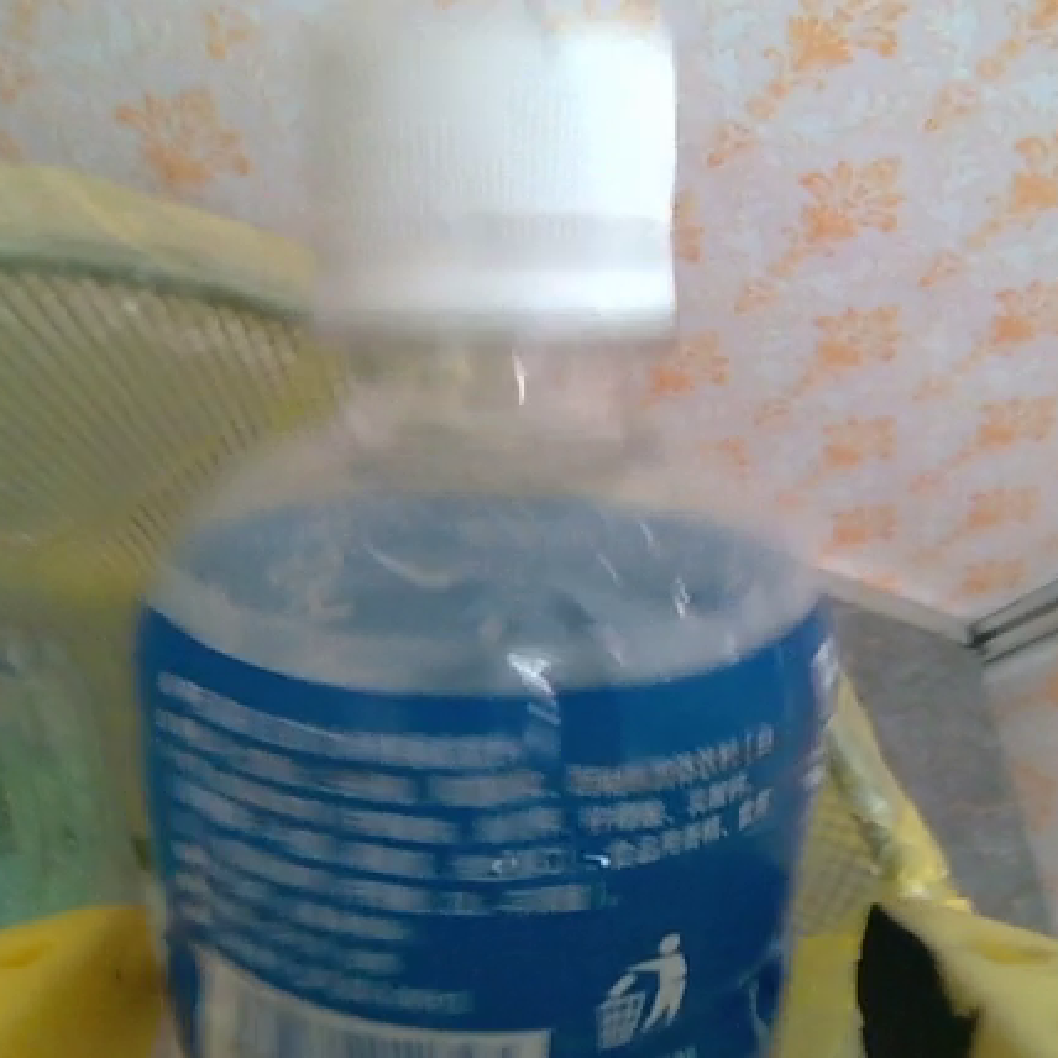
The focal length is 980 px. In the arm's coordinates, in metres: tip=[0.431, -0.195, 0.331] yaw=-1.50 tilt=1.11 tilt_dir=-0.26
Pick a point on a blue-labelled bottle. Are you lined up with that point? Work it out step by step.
Blue-labelled bottle: pixel (488, 703)
Where the gripper would land if lowered straight down: (502, 955)
Gap right in the picture ≈ -0.026 m
Gap up in the picture ≈ 0.005 m
Picture right, in the arm's axes = (cos(yaw), sin(yaw)) = (cos(-1.50), sin(-1.50)) = (0.071, -0.997)
Picture up, in the arm's axes = (-sin(yaw), cos(yaw)) = (0.997, 0.071)
Move = gap right × picture right + gap up × picture up = -0.026 × (0.071, -0.997) + 0.005 × (0.997, 0.071) = (0.003, 0.026) m
Target = tip + move = (0.431, -0.195) + (0.003, 0.026) = (0.434, -0.169) m
Length of the move = √(0.003² + 0.026²) = 0.026 m
Lined up (within 0.02 m)? 0.026 ≥ 0.02, so no
